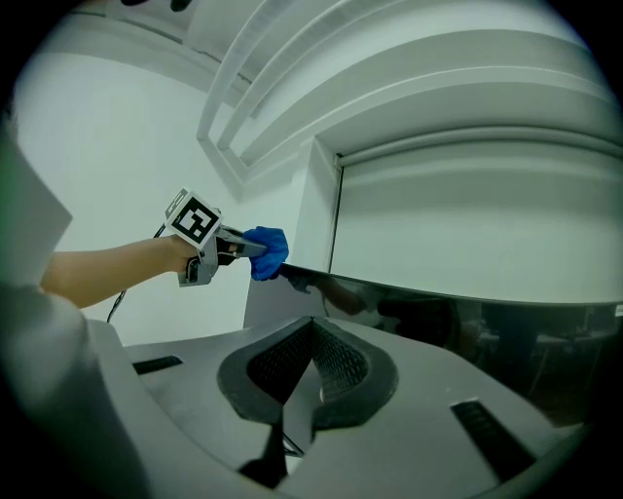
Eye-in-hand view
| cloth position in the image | (265,252) |
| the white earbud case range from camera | not in view |
